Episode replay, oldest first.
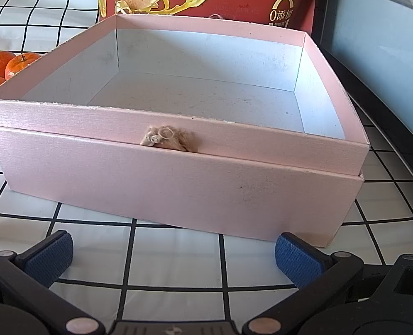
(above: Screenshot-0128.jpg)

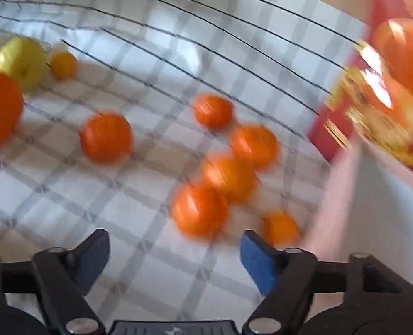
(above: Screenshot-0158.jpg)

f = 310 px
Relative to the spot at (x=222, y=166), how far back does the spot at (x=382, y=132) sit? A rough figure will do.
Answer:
Roughly 52 millimetres.
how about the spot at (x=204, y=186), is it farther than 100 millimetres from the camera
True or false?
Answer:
true
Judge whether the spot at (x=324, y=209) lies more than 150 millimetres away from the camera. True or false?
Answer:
true
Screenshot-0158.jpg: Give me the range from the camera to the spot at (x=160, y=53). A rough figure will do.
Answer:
About 349 millimetres from the camera.
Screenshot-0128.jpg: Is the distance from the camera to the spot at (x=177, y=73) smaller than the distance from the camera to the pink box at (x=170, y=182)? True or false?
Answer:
false
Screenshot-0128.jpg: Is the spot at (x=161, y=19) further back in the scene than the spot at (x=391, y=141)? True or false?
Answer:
true
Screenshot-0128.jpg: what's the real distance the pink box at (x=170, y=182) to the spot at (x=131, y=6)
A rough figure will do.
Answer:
Around 242 millimetres.
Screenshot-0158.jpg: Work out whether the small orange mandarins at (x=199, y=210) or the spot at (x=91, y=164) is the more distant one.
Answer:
The more distant is the spot at (x=91, y=164).
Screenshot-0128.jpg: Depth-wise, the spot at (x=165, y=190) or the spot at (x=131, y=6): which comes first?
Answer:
The closer one is the spot at (x=165, y=190).
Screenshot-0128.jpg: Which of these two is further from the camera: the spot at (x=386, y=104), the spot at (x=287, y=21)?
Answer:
I think the spot at (x=287, y=21).
